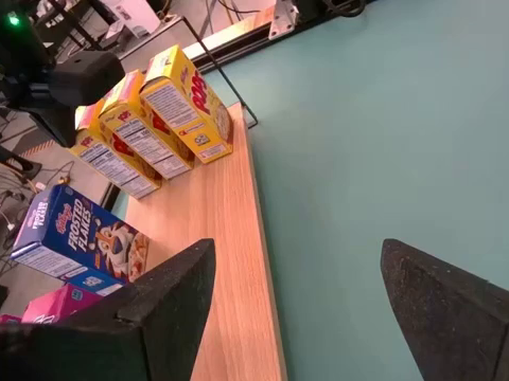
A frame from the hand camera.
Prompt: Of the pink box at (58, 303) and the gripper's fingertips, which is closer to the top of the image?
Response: The gripper's fingertips are closer to the top edge than the pink box at (58, 303).

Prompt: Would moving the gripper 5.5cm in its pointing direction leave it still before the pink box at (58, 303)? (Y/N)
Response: Y.

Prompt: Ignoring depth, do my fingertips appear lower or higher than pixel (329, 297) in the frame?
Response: In the frame, the fingertips appear higher than pixel (329, 297).

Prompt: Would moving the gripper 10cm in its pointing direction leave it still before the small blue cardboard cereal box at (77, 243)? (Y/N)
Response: Y.

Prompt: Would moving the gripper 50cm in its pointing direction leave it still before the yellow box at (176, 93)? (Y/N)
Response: N.

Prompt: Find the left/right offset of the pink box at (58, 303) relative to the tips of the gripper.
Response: 149mm left, roughly.

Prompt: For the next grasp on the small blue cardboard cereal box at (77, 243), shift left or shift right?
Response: Hmm, left.

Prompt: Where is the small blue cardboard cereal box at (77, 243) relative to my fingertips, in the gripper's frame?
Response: Move the gripper 188mm left, 97mm down and 186mm forward.

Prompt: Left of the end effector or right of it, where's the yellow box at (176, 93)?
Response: That's left.

